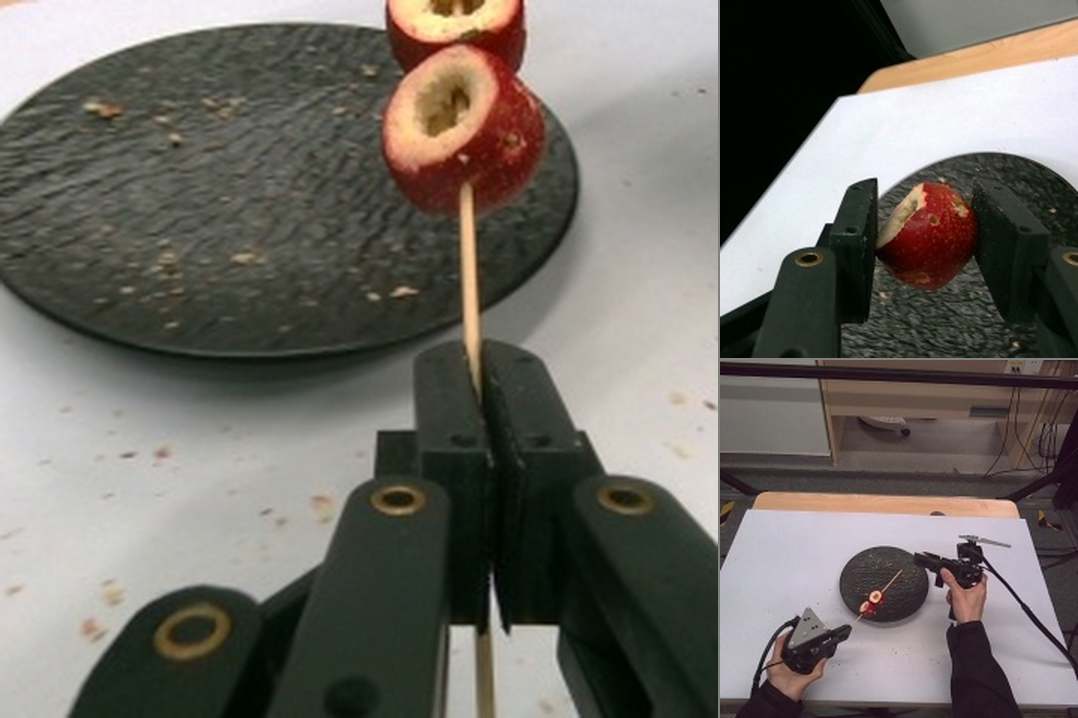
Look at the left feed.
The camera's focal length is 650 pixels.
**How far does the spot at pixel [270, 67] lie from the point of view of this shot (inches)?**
11 inches

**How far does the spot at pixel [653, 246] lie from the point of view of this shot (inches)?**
9 inches

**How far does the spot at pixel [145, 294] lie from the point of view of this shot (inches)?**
8 inches

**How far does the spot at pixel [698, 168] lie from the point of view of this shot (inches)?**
10 inches

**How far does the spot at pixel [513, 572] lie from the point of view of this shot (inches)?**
3 inches

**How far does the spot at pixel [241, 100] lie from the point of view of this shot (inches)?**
11 inches

